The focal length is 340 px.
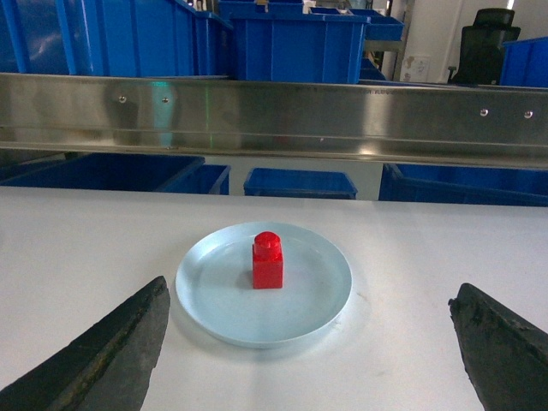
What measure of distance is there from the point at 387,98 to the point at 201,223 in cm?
29.4

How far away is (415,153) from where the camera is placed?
0.475 metres

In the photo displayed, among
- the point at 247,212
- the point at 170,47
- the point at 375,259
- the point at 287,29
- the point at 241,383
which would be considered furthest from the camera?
the point at 287,29

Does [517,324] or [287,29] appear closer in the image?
[517,324]

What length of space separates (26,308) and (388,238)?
0.416 meters

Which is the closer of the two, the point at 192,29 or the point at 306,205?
the point at 306,205

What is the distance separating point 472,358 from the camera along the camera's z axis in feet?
0.295

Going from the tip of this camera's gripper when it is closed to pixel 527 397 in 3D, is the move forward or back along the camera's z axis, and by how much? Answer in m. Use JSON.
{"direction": "back", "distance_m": 0.028}

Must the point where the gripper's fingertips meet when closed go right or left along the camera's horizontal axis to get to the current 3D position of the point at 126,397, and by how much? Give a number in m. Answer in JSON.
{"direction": "left", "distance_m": 0.044}

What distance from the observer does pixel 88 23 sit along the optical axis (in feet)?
1.384

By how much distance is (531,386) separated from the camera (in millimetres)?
72

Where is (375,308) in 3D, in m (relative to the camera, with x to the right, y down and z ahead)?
(0.096, 0.097, 0.349)

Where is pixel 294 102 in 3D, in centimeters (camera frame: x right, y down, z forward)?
(1.8, -14.0, 43.7)

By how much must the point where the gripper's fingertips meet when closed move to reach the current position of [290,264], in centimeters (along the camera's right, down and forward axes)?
(0.2, 3.7, 29.8)

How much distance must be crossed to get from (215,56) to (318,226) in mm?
663

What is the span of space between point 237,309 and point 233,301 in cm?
1.1

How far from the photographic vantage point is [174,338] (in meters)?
0.310

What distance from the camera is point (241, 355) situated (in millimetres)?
298

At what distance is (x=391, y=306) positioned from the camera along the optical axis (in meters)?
0.352

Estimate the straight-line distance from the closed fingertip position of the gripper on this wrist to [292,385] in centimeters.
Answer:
21.1

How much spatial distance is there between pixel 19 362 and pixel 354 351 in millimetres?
285

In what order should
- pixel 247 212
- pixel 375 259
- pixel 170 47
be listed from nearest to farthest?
1. pixel 375 259
2. pixel 247 212
3. pixel 170 47

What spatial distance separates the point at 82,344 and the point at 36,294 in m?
0.355

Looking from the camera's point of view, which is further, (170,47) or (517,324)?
(170,47)

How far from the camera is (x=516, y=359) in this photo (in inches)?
2.98

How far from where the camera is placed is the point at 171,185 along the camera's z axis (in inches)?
31.99

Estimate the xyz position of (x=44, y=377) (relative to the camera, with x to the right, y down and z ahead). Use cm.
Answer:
(-4.4, 3.0, 6.3)
